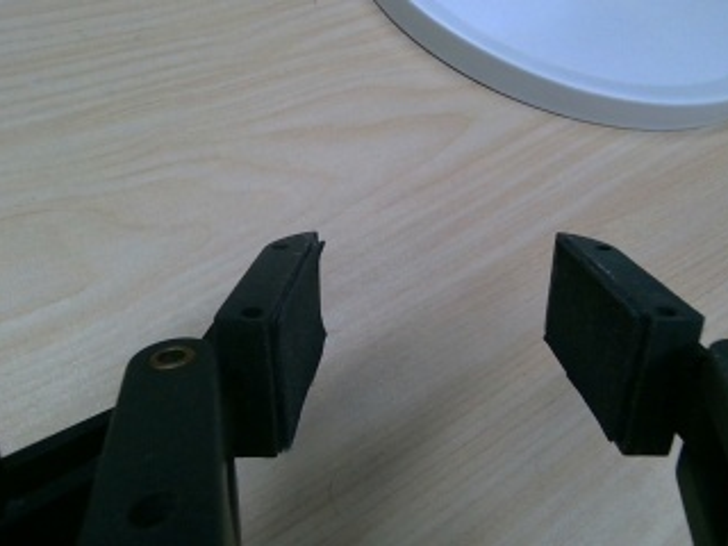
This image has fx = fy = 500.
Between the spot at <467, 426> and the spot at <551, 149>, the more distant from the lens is the spot at <551, 149>.
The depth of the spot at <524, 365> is 127 millimeters.
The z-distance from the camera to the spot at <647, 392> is 75 millimeters.
